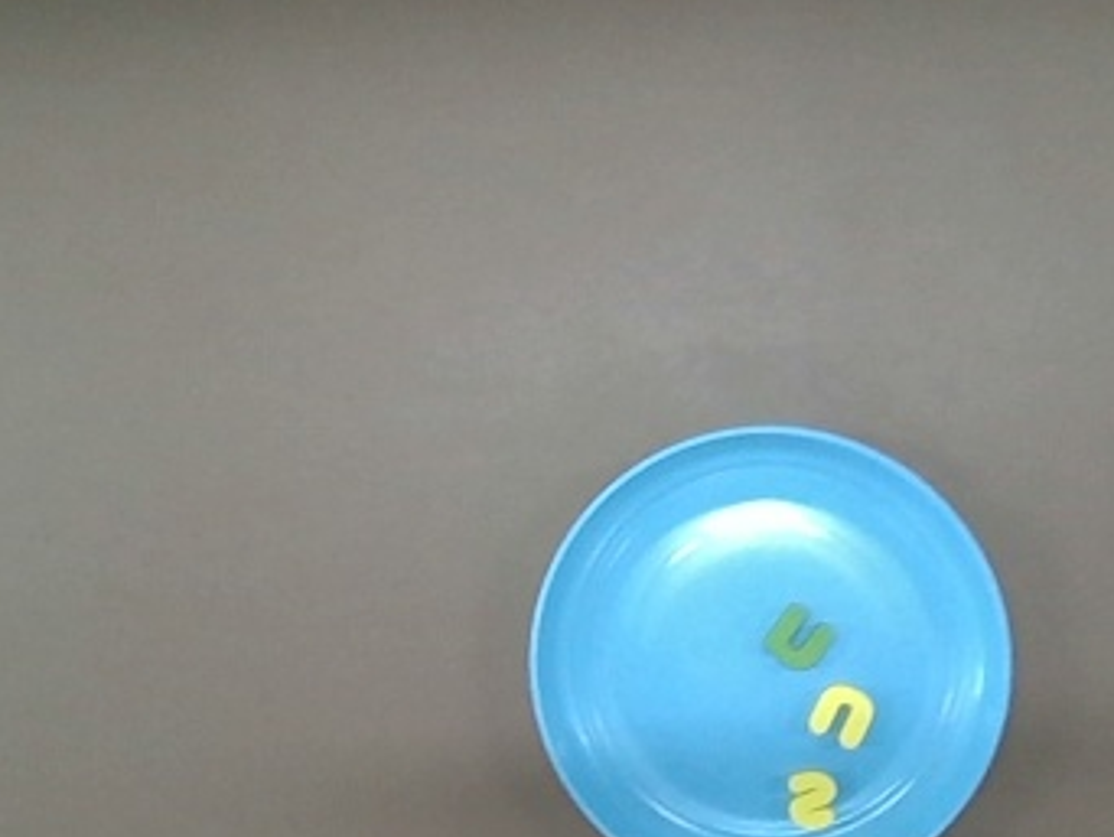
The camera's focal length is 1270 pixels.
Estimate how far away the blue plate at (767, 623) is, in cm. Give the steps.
Real size: about 19.7 cm
Edge pixels: (532, 664), (1011, 664)
Size in the image = 1011 - 532 = 479 px
Depth = focal length * real size / size in the image = 1270 * 19.7 / 479 = 52.2 cm
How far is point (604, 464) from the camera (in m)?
0.55
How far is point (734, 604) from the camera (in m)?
0.54
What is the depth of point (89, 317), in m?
0.57
